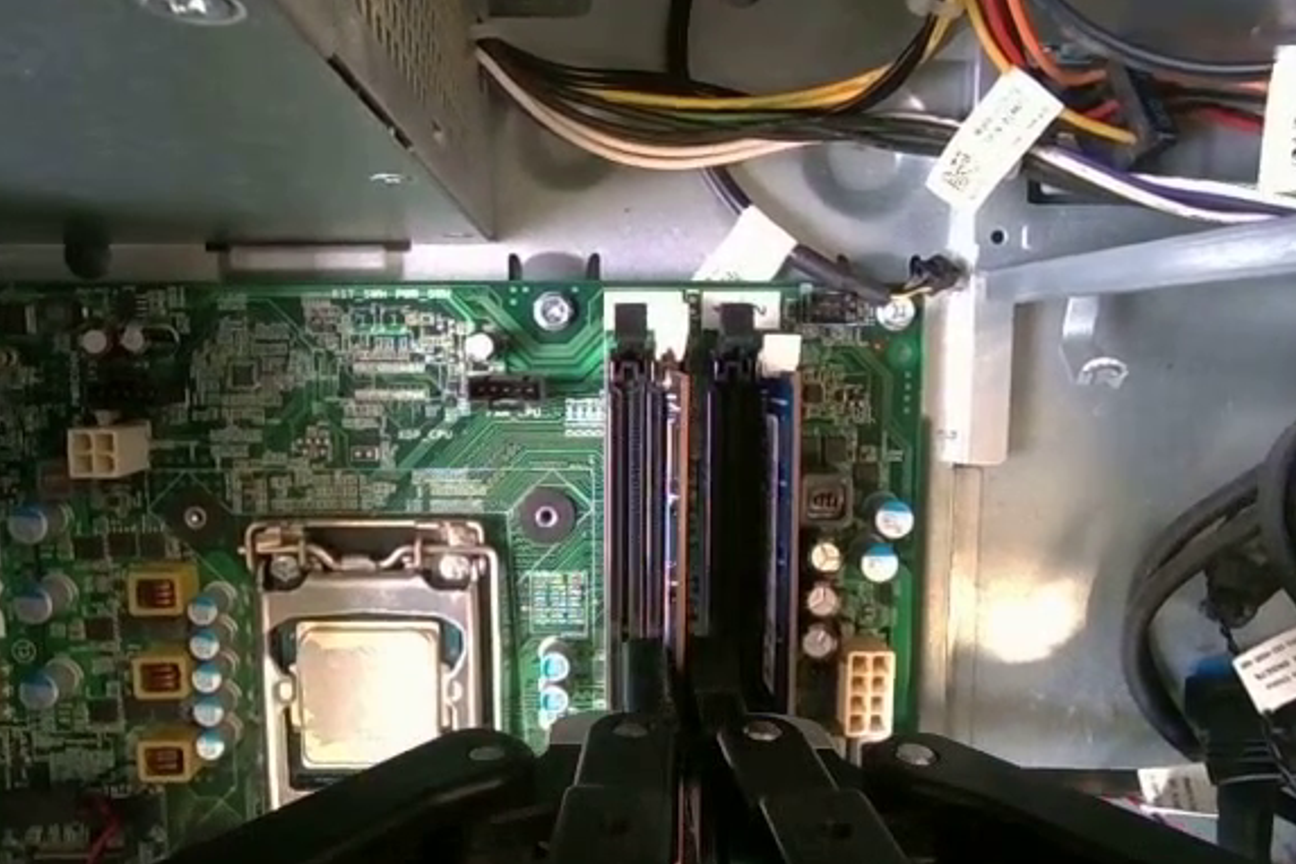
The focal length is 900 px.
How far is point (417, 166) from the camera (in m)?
0.111
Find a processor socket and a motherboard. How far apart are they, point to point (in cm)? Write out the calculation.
Processor socket: pixel (381, 607), depth ≈ 18.9 cm
Motherboard: pixel (225, 543), depth ≈ 19.1 cm
Offset in the image plane ≈ 3.6 cm
Depth offset = 19.1 - 18.9 = 0.2 cm
Distance = sqrt(offset in the image plane^2 + depth offset^2) = sqrt(3.6^2 + 0.2^2) = 3.6 cm
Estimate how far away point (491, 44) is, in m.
0.169
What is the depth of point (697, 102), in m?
0.183
